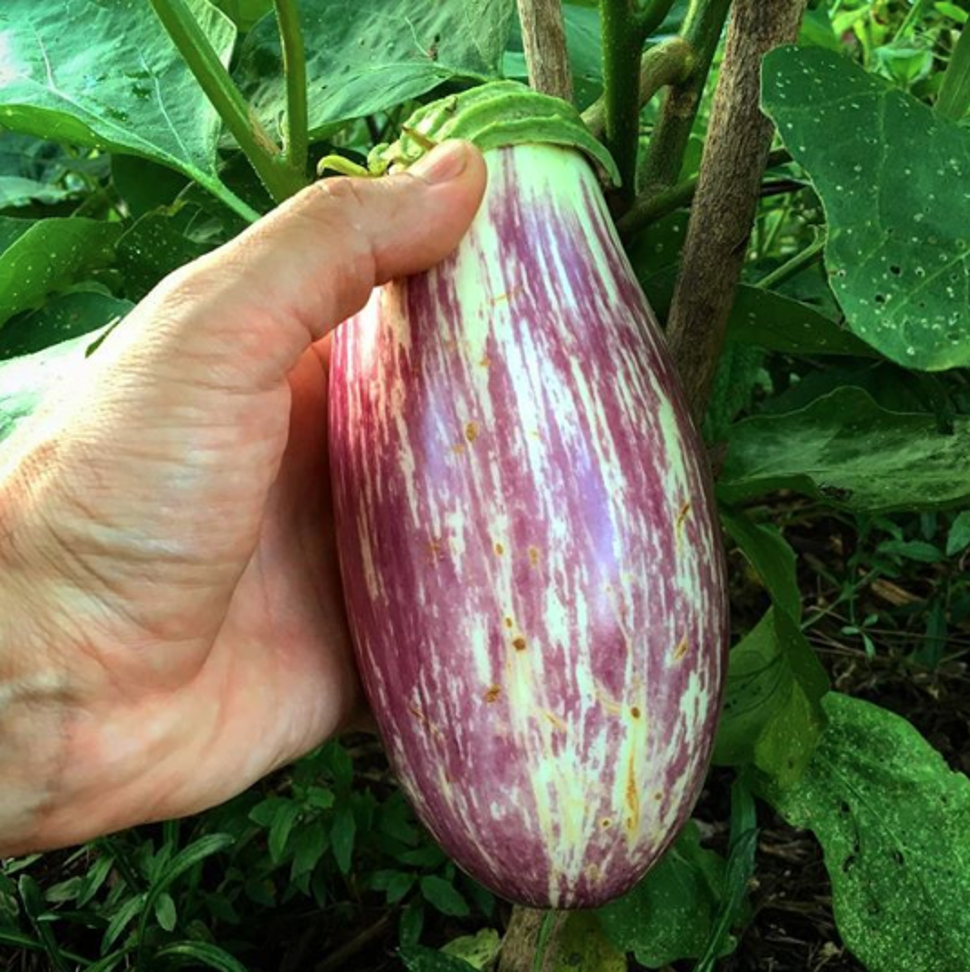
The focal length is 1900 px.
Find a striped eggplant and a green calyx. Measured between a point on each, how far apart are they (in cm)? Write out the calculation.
Striped eggplant: at (532, 533), depth ≈ 41.0 cm
Green calyx: at (493, 125), depth ≈ 42.8 cm
Difference in the image plane ≈ 9.1 cm
Depth difference = 42.8 - 41.0 = 1.8 cm
Distance = √(difference in the image plane² + depth difference²) = √(9.1² + 1.8²) = 9.3 cm
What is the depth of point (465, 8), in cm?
50.0
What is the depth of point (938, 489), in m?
0.48
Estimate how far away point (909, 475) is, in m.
0.50
